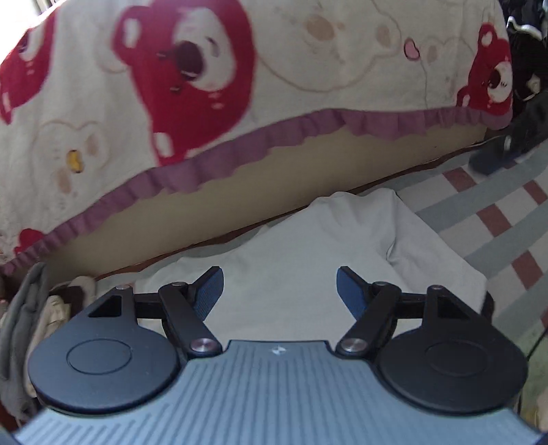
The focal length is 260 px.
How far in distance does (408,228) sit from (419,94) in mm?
251

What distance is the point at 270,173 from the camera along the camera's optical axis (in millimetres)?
460

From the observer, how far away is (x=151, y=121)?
1.024 feet

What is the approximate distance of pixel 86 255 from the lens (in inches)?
19.14

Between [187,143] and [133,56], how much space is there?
151 millimetres

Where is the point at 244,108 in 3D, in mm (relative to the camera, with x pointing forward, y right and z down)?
(332, -42, -149)

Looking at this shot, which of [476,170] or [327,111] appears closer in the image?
[327,111]

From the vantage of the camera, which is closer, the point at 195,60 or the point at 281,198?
the point at 195,60

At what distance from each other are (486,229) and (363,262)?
0.296m

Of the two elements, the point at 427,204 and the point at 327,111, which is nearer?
the point at 327,111

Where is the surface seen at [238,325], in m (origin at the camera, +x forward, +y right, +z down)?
(0.380, -0.058, 0.174)

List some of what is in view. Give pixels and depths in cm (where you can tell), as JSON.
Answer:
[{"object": "pale grey garment", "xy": [308, 274], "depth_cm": 41.5}, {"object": "red-bear blanket", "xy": [240, 86], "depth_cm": 30.9}, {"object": "striped rug", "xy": [497, 219]}]

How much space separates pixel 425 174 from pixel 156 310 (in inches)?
23.92

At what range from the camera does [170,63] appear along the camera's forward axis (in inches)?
10.40

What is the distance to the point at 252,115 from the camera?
34.3 centimetres

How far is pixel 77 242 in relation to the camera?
454 millimetres

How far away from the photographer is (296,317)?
0.370 meters

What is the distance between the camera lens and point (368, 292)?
10.1 cm
